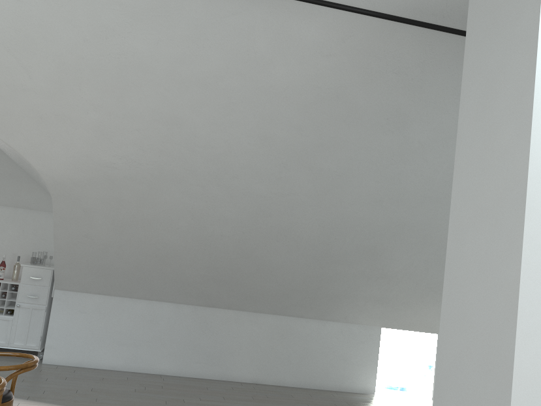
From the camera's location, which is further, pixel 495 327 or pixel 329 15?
pixel 329 15

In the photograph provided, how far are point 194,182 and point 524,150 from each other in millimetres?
3458

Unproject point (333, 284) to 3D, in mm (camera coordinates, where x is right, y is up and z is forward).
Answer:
(783, -1007, 7248)

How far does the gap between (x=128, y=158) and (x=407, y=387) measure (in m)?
17.7

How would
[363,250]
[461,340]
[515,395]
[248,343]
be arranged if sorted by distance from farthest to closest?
1. [248,343]
2. [363,250]
3. [461,340]
4. [515,395]

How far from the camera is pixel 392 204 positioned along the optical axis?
613cm

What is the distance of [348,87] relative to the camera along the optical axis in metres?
4.94

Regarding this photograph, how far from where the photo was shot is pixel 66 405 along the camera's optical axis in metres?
5.50

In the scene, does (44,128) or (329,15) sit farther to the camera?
(44,128)

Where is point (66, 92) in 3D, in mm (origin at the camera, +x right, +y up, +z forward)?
(-1742, 946, 4861)

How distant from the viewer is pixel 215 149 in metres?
5.43

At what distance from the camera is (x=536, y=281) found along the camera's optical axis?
2.89 m

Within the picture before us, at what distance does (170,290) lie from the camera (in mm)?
7242

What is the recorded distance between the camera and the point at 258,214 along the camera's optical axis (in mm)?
6177

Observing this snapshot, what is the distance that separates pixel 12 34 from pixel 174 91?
52.7 inches

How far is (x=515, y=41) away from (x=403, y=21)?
1268 millimetres

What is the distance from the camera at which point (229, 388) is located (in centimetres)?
718

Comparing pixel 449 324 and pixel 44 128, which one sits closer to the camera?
pixel 449 324

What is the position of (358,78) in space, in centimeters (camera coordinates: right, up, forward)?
(74, 105, 487)

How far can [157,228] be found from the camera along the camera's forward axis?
20.7 ft

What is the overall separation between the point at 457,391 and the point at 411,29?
272 centimetres

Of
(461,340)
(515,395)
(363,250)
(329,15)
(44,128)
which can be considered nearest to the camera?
(515,395)

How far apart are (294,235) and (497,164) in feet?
11.4
